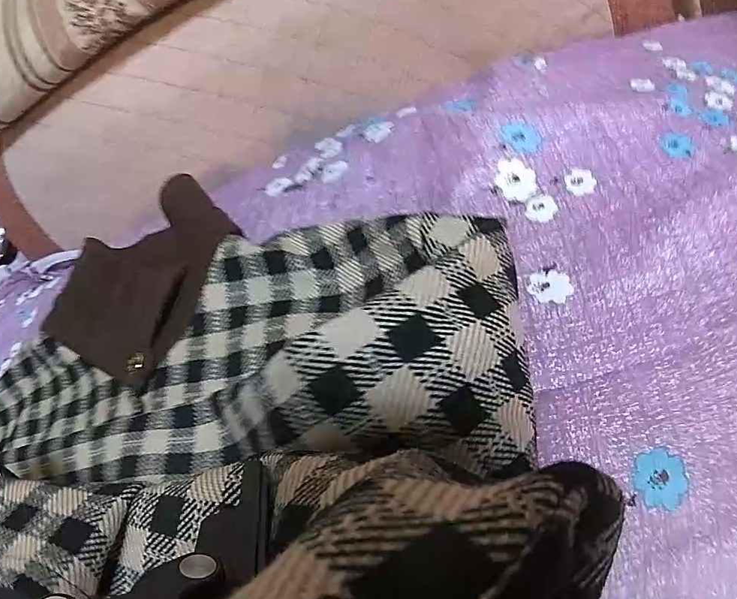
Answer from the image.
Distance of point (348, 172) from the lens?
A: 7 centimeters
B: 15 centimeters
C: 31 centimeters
C
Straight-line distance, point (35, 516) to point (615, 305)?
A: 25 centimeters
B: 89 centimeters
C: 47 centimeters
A
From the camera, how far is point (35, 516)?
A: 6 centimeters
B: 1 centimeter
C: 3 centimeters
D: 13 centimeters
D
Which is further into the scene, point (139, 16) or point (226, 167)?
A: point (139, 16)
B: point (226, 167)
B
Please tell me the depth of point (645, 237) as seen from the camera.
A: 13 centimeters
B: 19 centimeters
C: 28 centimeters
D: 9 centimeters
B
